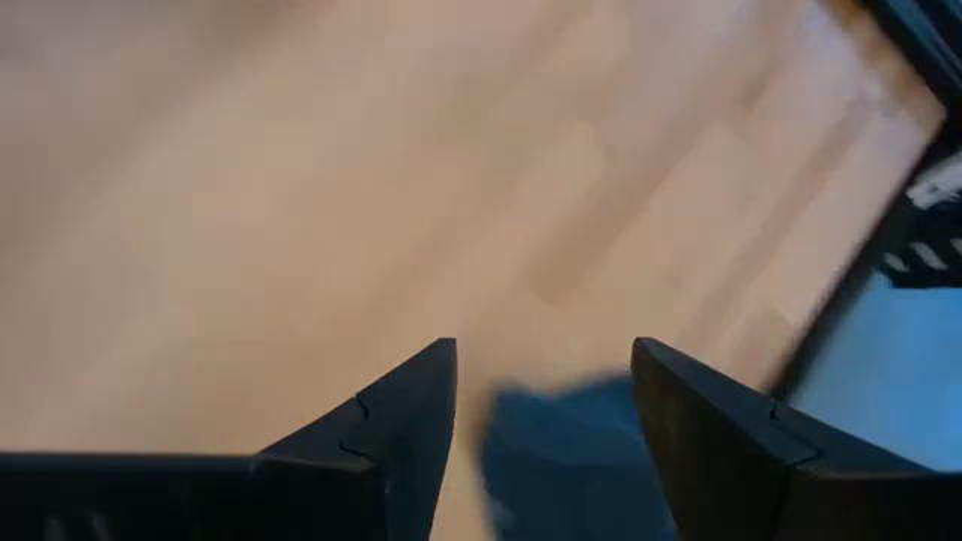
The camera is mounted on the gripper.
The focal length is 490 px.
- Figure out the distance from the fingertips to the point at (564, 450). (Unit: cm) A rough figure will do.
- Approx. 24 centimeters
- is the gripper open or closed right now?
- it's open, with a clear gap between the two fingers.
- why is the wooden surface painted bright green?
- it isn't green, it's a light tan wood colour.
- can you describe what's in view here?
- there's a light wooden surface filling most of the view, with two dark gripper fingers coming in from the bottom. a blurry dark blue thing sits between the fingers, though it's hard to say what it is. on the right there's a black edge with a light blue area and a bit of black and white striped pattern.
